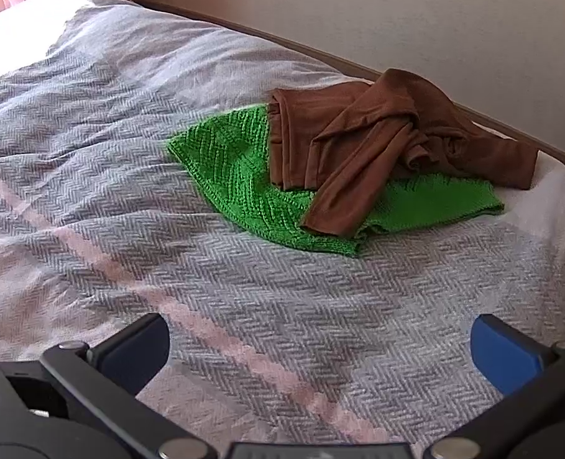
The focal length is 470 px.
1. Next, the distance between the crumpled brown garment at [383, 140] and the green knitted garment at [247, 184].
about 19.1cm
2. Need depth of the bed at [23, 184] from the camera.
about 62.6cm
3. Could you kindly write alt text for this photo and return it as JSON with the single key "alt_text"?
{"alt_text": "A crumpled brown garment on a green knitted item, lying on grey and white herringbone bedding with a gripper in the foreground."}
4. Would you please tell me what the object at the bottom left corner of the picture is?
It is a black gripper finger with a dark blue pad.
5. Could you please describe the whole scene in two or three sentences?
A crumpled brown garment lies on top of a bright green knitted item on what looks like a bed, next to a plain wall. The bedding is grey and white with a herringbone pattern and pink stripes. Two dark gripper fingers with blue pads reach in from the bottom corners.
